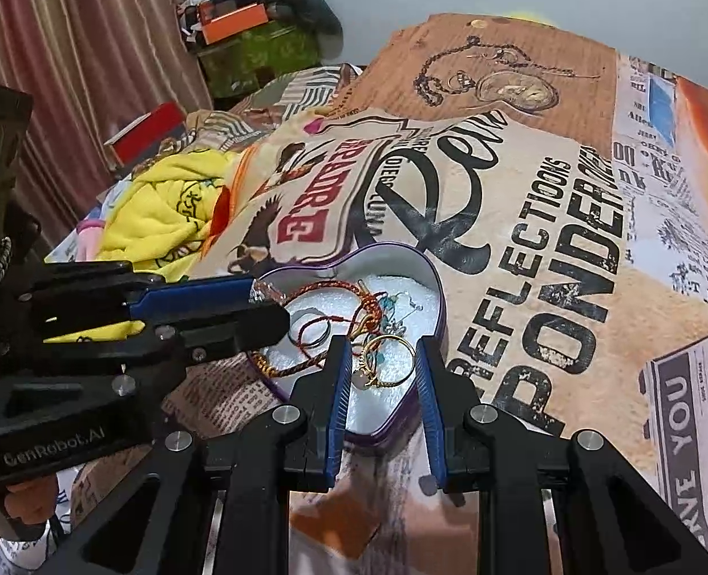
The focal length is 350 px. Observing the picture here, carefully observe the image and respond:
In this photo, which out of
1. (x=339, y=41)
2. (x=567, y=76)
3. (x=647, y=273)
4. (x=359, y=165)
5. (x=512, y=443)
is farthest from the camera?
(x=339, y=41)

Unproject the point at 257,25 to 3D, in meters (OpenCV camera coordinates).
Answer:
(-0.435, -1.090, 1.145)

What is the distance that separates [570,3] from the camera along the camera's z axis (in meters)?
0.746

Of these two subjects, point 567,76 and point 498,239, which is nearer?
point 498,239

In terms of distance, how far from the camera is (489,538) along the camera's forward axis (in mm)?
47

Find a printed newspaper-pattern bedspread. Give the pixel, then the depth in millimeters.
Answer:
[589, 238], 178 millimeters

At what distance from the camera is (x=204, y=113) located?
2.938ft

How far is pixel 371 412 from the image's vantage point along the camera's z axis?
5.31 inches

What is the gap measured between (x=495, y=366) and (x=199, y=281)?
0.473 ft

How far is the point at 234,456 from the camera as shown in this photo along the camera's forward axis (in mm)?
71

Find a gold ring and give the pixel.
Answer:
(387, 360)

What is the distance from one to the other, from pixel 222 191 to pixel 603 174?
45.1 cm

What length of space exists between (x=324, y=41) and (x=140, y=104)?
1.013m

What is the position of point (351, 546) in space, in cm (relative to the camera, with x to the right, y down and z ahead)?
(-0.3, 11.3, 12.4)

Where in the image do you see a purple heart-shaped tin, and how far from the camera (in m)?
(435, 278), 0.165 m

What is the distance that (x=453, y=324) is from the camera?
185mm

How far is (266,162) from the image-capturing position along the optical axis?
458 millimetres

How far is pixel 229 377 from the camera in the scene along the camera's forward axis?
0.185m

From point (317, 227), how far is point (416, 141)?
11.6cm

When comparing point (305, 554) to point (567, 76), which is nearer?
point (305, 554)
